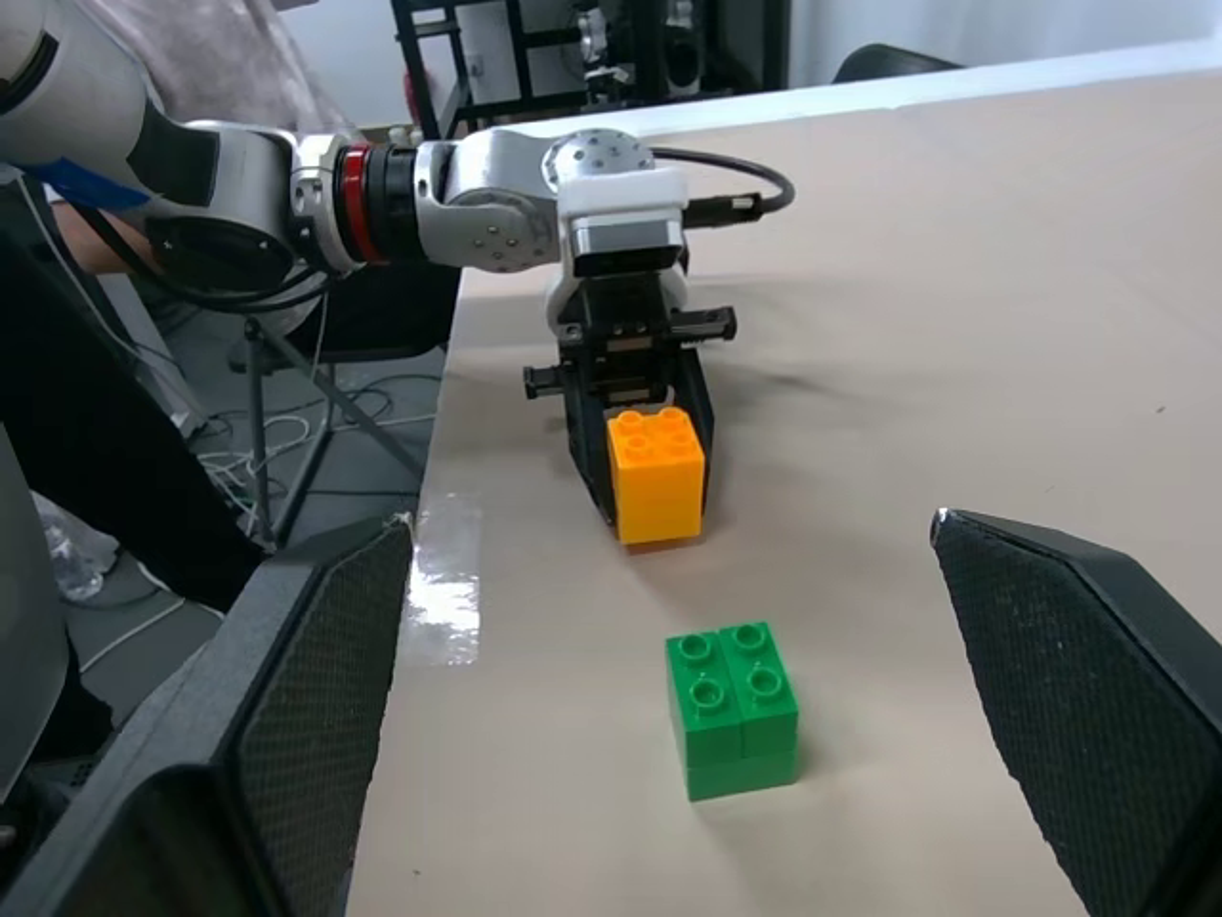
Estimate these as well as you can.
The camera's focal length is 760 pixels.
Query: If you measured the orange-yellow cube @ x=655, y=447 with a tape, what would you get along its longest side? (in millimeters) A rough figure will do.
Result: roughly 46 millimetres
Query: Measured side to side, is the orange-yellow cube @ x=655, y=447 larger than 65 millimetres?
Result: no
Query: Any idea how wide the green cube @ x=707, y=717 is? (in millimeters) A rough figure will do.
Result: roughly 17 millimetres
